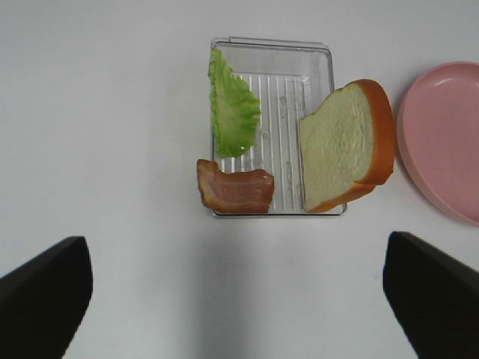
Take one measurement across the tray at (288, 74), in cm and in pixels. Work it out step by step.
Real size ≈ 19.6 cm
Edge pixels: (275, 40), (280, 216)
Size in the image = √((280 − 275)² + (216 − 40)²) = 176 px
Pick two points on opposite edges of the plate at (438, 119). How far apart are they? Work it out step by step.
Real size ≈ 17.6 cm
Edge pixels: (438, 66), (438, 208)
Size in the image = 208 − 66 = 142 px
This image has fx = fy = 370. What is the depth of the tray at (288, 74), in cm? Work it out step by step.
Distance from the camera = focal length × real size ÷ size in the image = 370 × 19.6 ÷ 176 = 41.2 cm
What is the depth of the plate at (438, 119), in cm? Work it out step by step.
Distance from the camera = focal length × real size ÷ size in the image = 370 × 17.6 ÷ 142 = 45.9 cm
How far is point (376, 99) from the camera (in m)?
0.299
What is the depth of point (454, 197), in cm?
42.8
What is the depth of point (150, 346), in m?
0.343
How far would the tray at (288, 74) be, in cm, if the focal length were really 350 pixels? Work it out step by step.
Distance from the camera = focal length × real size ÷ size in the image = 350 × 19.6 ÷ 176 = 39.0 cm
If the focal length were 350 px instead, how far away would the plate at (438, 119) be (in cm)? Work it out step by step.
Distance from the camera = focal length × real size ÷ size in the image = 350 × 17.6 ÷ 142 = 43.4 cm
